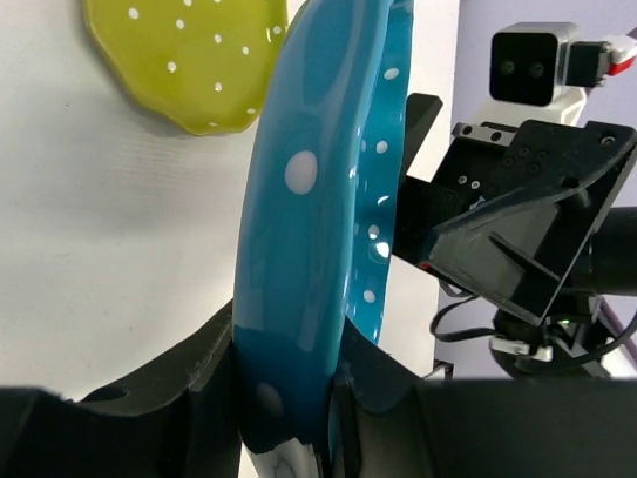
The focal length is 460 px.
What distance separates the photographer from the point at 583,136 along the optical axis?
0.218 meters

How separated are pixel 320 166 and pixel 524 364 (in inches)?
11.26

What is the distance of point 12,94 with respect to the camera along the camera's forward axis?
273mm

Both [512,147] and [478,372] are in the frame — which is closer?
[512,147]

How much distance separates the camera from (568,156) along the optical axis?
21.5 centimetres

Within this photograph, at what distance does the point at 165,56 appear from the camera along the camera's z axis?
34.4 centimetres

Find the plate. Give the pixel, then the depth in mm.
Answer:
[307, 222], 92 mm

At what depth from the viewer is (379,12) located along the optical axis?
0.099 m

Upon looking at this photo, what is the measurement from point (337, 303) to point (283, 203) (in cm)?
2.3

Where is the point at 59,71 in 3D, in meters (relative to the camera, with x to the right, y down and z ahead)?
(-0.168, -0.109, 0.292)

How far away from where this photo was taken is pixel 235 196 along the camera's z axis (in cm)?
41.9

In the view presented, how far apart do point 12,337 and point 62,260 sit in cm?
5.8

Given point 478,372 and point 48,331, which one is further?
point 478,372

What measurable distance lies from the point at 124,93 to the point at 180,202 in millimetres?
92

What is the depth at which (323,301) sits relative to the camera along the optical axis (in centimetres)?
9.1

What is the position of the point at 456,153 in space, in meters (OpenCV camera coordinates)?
(0.083, -0.051, 0.280)

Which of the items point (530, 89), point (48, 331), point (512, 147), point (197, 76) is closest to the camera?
point (512, 147)

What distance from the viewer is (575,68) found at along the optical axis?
0.830 feet
